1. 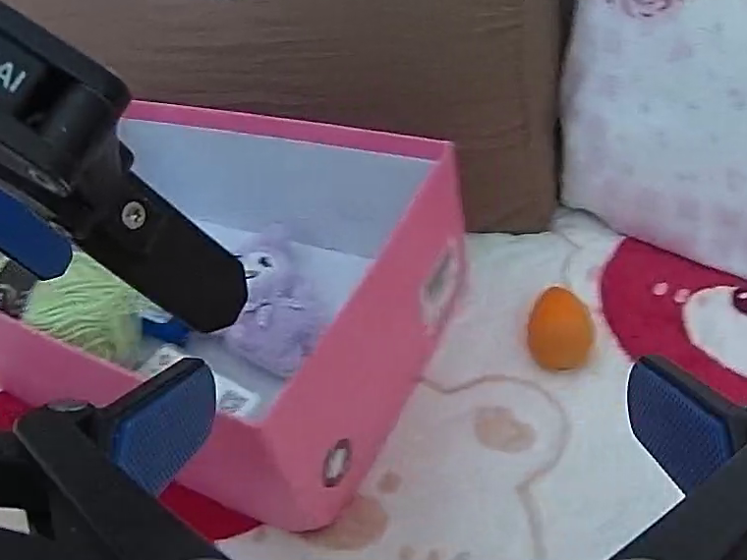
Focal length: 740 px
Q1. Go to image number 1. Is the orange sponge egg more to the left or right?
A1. right

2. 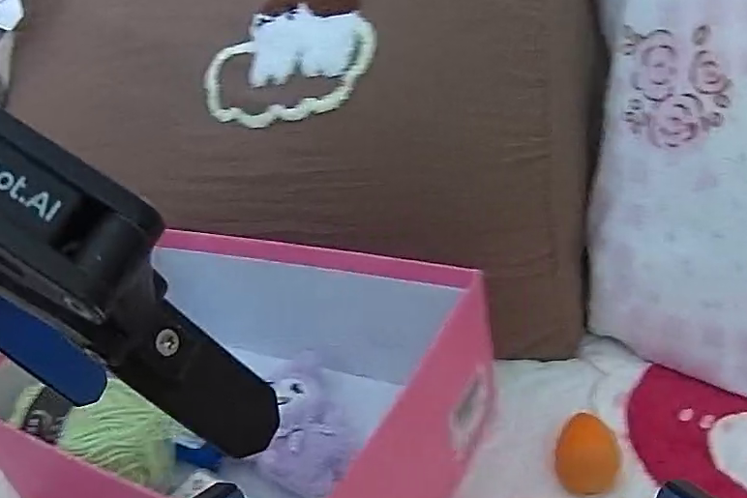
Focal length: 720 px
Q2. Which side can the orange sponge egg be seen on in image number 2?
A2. right

